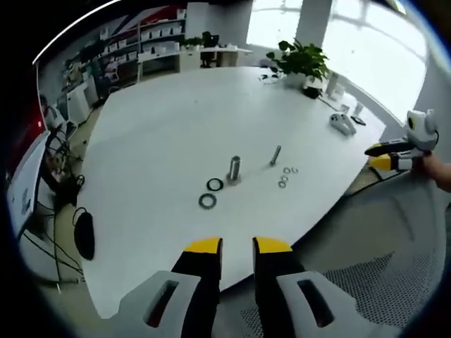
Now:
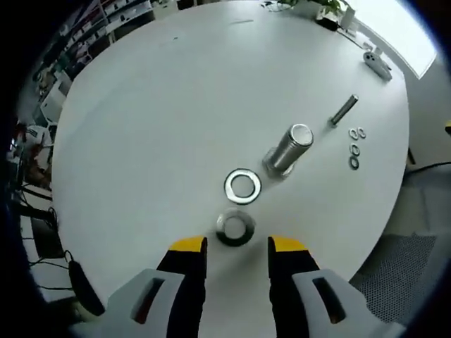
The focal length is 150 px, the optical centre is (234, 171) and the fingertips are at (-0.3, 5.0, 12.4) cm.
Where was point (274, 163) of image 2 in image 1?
[230, 176]
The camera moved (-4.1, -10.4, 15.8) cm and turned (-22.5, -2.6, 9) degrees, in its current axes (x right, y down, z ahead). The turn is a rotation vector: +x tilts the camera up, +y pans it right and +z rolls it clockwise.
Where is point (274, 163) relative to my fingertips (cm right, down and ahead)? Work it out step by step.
Match in image 1: (230, 176)
Lens distortion: small
Without the rotation = (230, 176) rotated by (22.5, 2.6, -9) degrees = (233, 115)
Parallax in y = 115 - 163 = -48 px
Pixels from centre = 115 - 171 = -56 px
Depth = (focal length · move down - pixels from centre · move ahead) / parallax = (150 · (-10.4) - (-56) · 15.8) / (-48) = (-1560 - (-884.8)) / (-48) = -675.2 / (-48) = 14.1 cm
Right of the camera = (x - centre x) · depth / focal length = (274 - 234) · 14.1 / 150 = 3.8 cm
Down from the camera = (y - centre y) · depth / focal length = (163 - 171) · 14.1 / 150 = -0.8 cm
From the fingertips = (right, down, depth) - fingertips = (3.8, -0.8, 14.1) - (-0.3, 5.0, 12.4) = (4.1, -5.8, 1.7) cm
Between the fingers? no
